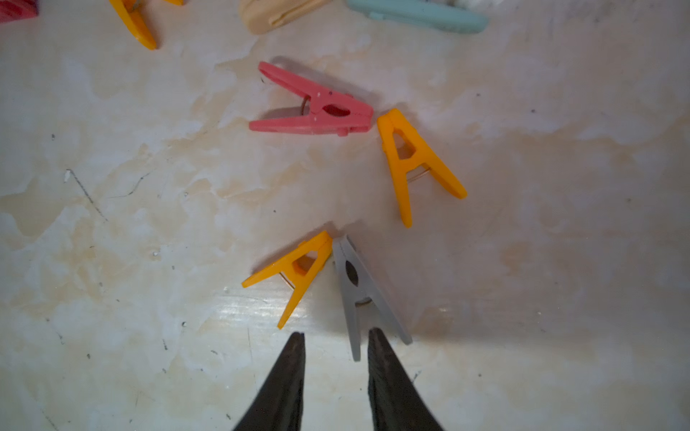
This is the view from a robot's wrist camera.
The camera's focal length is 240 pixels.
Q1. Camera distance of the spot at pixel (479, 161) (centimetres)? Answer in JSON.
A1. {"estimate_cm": 11.6}

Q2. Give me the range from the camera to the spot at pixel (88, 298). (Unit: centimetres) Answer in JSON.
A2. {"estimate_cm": 14.3}

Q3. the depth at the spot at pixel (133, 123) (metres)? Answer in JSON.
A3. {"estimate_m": 0.133}

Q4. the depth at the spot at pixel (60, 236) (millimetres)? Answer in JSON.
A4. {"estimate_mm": 142}

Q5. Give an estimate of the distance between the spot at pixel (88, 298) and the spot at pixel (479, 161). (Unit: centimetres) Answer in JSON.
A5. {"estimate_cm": 22.9}

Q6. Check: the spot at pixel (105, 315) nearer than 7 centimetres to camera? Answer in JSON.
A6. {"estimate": false}

